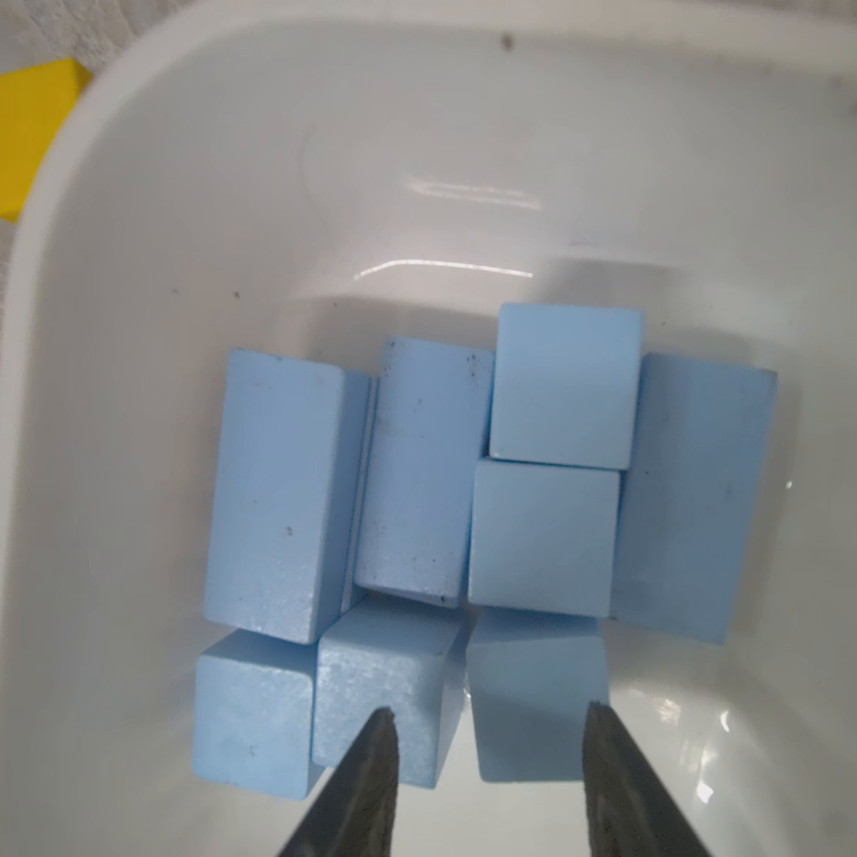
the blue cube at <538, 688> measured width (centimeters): 3
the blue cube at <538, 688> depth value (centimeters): 11
